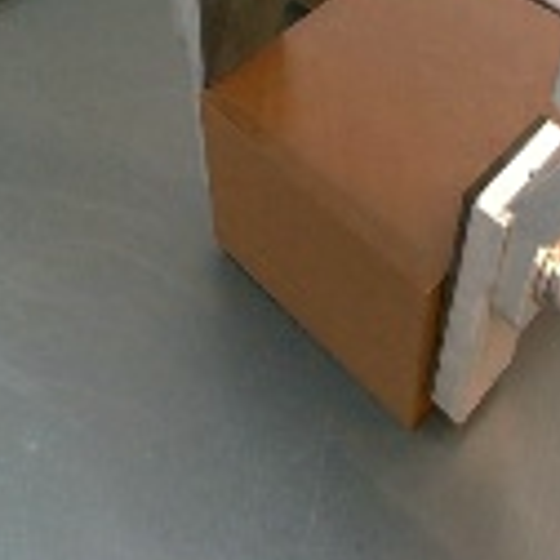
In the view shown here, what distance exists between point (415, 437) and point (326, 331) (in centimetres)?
2.5

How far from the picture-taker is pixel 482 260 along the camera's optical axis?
0.383ft

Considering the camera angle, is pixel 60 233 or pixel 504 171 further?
pixel 60 233

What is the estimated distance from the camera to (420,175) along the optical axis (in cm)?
14.3

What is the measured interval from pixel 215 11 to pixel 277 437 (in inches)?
2.75

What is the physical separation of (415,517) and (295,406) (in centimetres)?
3.0

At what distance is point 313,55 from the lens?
0.167 metres

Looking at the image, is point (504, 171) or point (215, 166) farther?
point (215, 166)

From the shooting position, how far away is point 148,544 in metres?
0.125

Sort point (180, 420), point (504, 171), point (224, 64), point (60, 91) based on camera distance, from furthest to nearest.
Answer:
point (60, 91) > point (224, 64) > point (180, 420) > point (504, 171)

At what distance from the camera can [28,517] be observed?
0.129m

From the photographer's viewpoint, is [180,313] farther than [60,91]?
No

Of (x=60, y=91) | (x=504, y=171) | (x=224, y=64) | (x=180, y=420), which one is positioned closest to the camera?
(x=504, y=171)

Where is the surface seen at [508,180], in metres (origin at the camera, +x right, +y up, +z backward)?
(0.038, 0.012, -0.117)

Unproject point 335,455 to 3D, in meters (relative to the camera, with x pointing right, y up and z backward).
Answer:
(0.011, -0.026, -0.134)

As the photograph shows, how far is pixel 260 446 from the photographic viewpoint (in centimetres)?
13.6

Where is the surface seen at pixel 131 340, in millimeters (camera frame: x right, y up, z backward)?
(-32, -10, -153)

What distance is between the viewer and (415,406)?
0.438 ft

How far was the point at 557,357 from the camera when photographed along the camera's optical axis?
5.71 inches

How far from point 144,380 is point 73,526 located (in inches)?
1.13

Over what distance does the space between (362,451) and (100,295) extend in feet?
0.221

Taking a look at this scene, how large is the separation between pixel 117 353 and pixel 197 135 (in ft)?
0.200

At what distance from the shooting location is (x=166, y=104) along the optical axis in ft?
0.668
